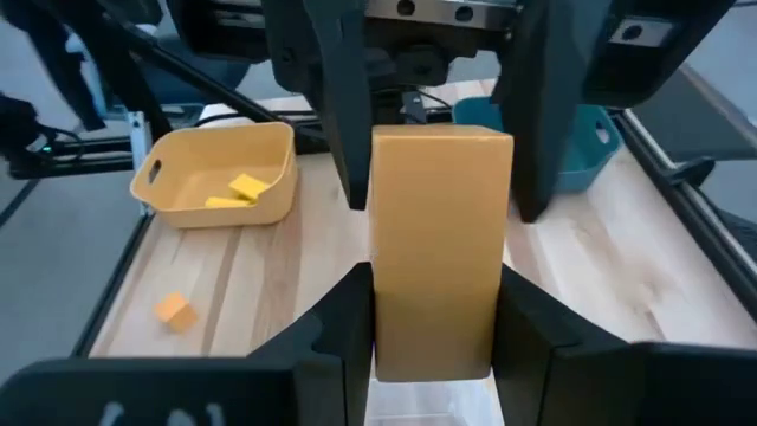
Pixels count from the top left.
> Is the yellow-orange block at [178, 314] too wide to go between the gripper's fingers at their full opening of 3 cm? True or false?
True.
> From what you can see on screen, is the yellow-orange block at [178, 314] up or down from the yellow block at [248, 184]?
down
